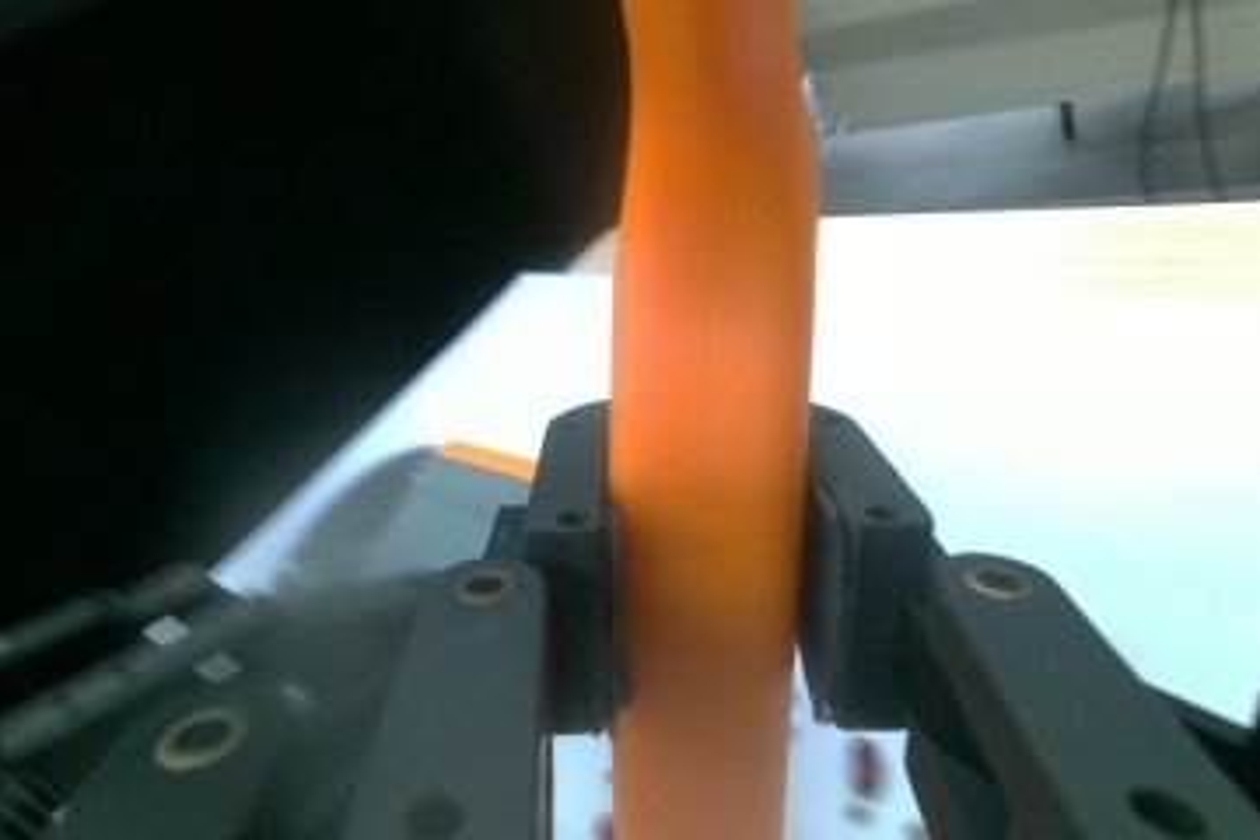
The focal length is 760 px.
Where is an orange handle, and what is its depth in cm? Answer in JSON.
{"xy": [712, 348], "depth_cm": 7.9}
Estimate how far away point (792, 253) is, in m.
0.078
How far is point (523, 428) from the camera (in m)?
0.429
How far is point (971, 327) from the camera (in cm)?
33.8
